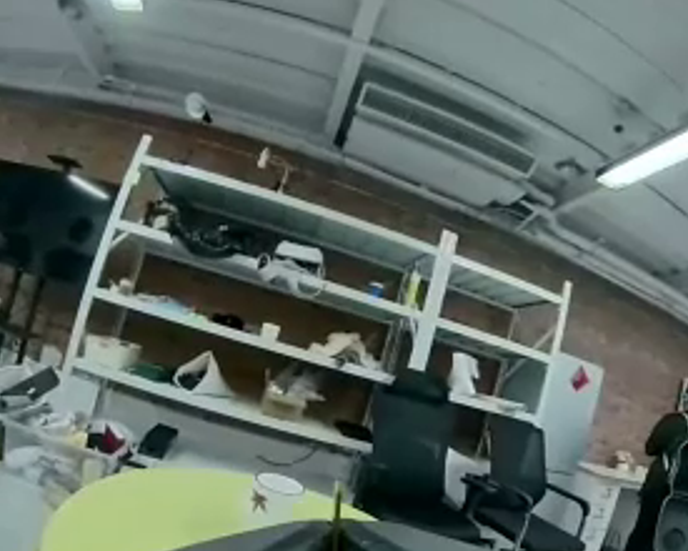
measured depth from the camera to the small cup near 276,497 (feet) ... 1.7
